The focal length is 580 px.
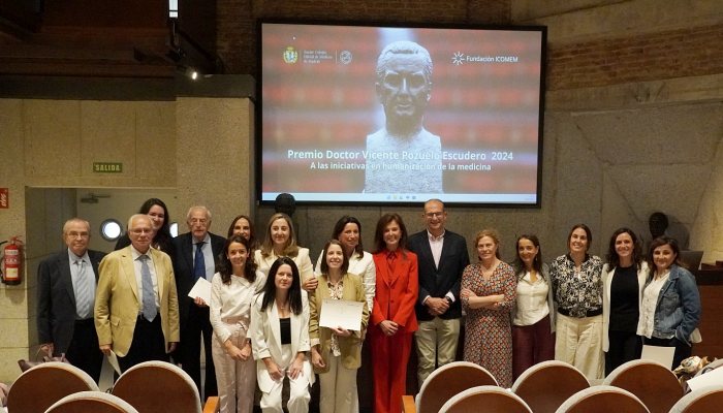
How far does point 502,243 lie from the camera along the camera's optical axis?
6918 millimetres

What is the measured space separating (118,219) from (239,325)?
4609mm

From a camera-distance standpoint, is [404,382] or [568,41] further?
[568,41]

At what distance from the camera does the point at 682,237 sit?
6.91 metres

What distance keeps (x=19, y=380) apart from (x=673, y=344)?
13.8 ft

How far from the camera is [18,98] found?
6.16 m

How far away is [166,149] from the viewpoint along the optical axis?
6367 millimetres

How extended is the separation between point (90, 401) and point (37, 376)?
741mm

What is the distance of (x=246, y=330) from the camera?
4.10m

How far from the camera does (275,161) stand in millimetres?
6629

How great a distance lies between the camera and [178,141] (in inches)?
238

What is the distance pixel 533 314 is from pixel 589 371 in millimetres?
626

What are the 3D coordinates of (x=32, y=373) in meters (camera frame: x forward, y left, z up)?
(2.76, 1.56, -0.79)

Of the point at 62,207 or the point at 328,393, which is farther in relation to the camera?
the point at 62,207

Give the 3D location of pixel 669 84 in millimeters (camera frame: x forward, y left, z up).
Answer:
(6219, -3294, 1308)

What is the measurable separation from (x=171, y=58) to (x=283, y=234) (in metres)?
2.00

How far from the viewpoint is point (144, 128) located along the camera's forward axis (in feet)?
20.8

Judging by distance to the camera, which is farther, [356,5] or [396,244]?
[356,5]

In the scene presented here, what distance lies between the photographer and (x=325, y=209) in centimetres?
683

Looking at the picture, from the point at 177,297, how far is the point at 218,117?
2.45 meters

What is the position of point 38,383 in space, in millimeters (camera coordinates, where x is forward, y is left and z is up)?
(2762, 1532, -841)
